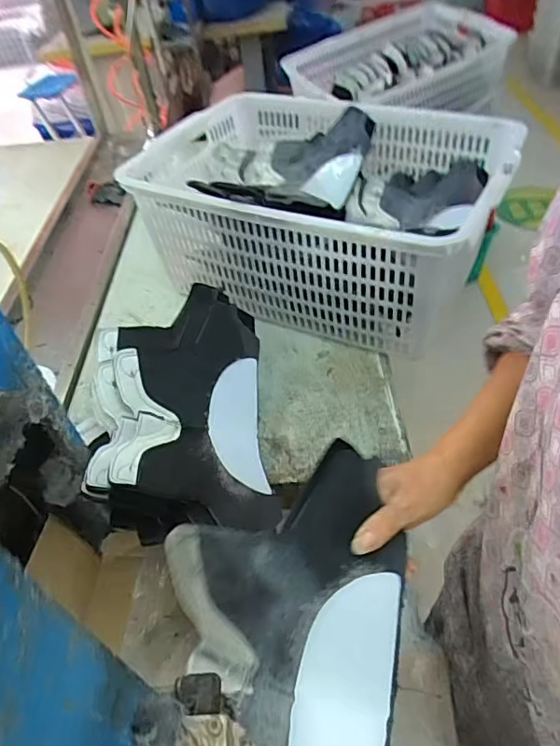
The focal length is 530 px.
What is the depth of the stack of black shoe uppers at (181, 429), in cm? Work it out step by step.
Edge pixels: (194, 284), (196, 523)
Actual span: about 33.4 cm
Apparent span = sqrt((196 - 194)^2 + (523 - 284)^2) = 239 px
Distance from the camera = focal length * actual span / apparent span = 530 * 33.4 / 239 = 74.1 cm
